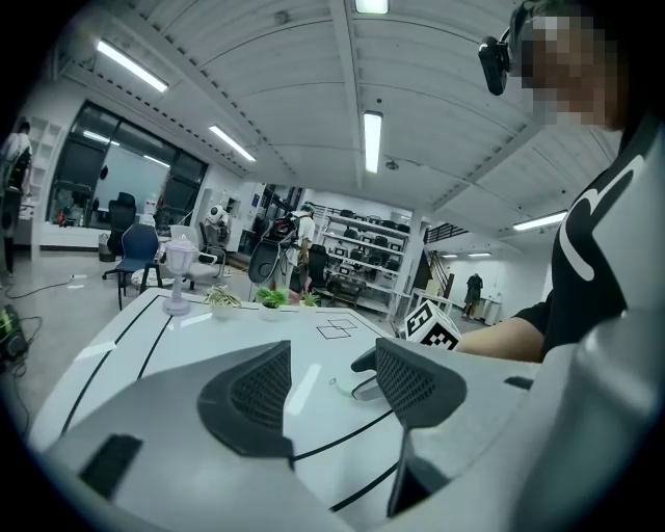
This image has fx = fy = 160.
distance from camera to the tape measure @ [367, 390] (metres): 0.209
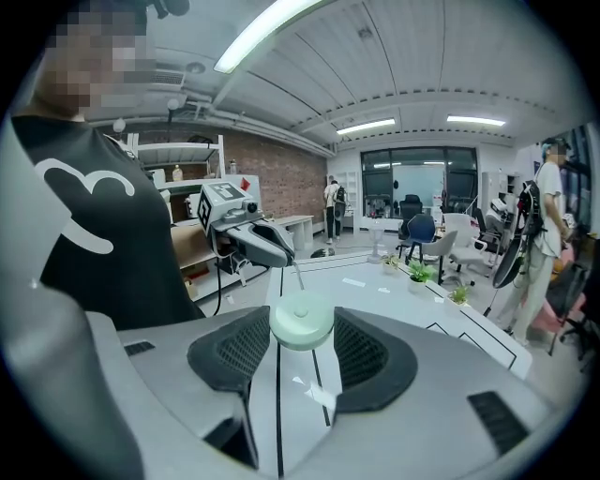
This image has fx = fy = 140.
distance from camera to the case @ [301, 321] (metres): 0.102
